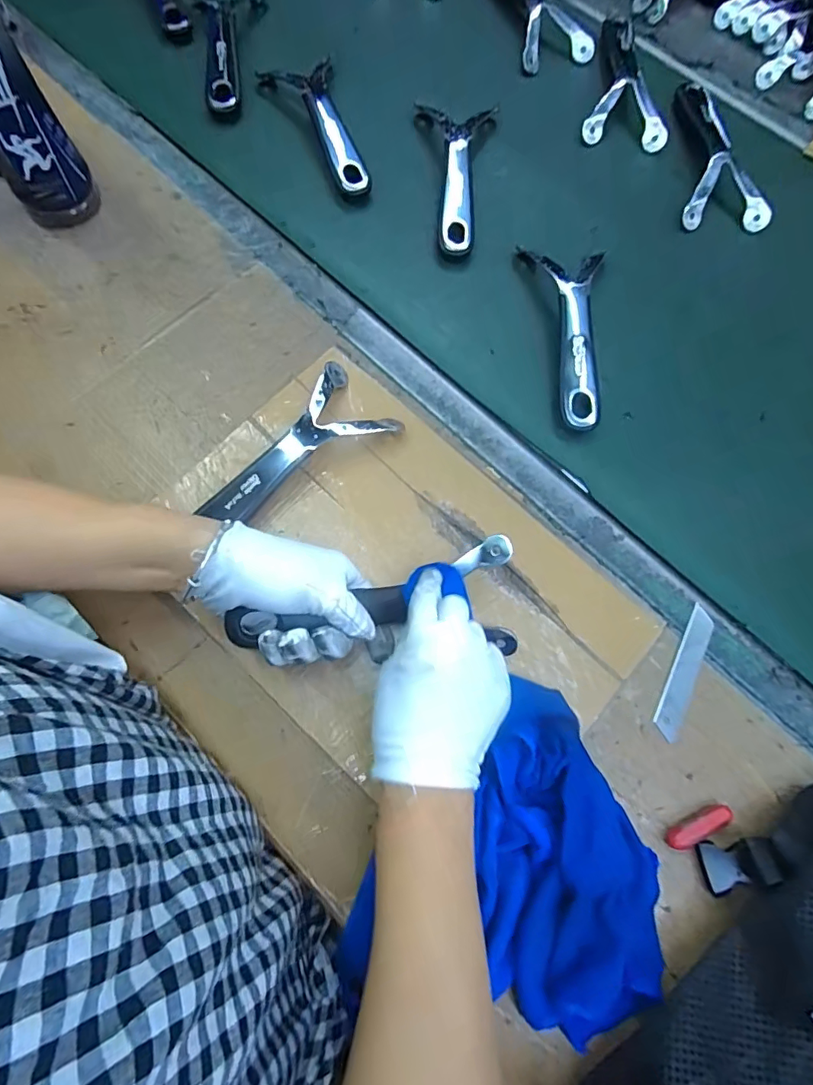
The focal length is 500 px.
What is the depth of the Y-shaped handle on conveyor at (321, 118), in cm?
50.0
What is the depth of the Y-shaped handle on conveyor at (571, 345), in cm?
44.9
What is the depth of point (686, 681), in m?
0.380
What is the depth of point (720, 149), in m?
0.516
